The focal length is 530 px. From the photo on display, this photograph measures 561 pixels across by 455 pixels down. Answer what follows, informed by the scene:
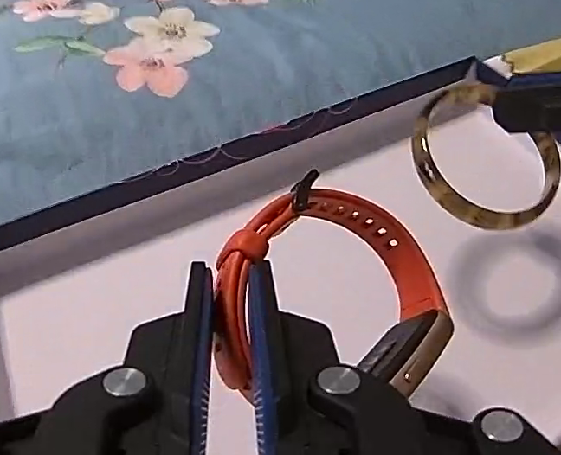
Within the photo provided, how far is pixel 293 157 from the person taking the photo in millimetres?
268

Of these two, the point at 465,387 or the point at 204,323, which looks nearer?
the point at 204,323

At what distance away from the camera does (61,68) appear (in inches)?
16.97

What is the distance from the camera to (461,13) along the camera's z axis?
1.865 ft

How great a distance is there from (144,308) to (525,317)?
6.56 inches

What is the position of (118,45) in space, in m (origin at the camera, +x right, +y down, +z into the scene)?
(-0.153, -0.171, 0.467)

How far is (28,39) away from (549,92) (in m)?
0.469

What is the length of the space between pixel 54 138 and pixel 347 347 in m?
0.301

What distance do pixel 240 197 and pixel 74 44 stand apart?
305 millimetres

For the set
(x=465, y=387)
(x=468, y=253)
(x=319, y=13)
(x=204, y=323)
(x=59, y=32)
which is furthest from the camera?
(x=319, y=13)

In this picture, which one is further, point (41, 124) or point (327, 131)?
point (41, 124)

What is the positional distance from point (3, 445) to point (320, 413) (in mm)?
46

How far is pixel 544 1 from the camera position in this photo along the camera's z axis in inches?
23.96

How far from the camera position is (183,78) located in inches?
17.57

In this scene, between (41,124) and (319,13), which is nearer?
(41,124)

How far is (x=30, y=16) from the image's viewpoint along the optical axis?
0.493 m

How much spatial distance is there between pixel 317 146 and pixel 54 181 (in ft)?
0.728

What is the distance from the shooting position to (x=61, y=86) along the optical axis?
1.371 ft

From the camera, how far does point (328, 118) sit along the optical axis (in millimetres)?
270

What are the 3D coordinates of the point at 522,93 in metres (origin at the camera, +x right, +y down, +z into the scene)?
(0.094, -0.048, 0.186)

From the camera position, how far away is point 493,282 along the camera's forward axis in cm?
23.1

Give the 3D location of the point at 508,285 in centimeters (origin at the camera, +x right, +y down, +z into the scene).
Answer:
(10.5, 2.9, 23.0)

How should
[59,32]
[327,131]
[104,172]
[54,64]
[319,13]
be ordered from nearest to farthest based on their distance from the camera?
[327,131]
[104,172]
[54,64]
[59,32]
[319,13]
